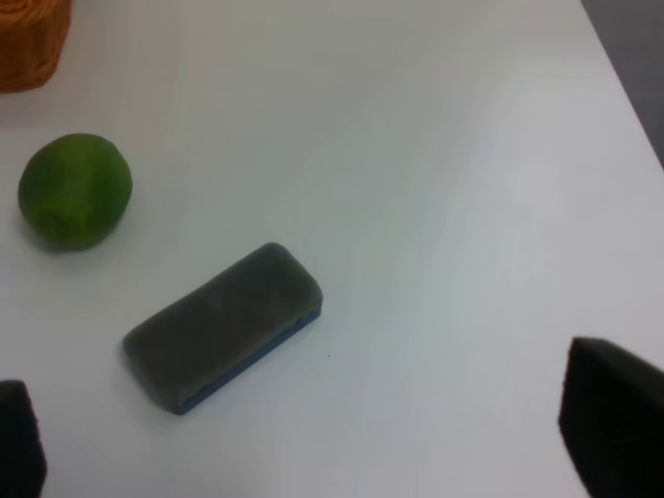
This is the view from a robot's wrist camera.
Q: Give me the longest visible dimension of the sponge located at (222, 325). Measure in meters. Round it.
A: My estimate is 0.10m.
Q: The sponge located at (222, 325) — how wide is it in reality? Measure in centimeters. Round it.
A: I'd estimate 5cm.
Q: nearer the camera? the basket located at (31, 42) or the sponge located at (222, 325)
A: It looks like the sponge is nearer.
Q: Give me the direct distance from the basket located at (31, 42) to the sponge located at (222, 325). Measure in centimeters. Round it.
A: It comes to 24cm.
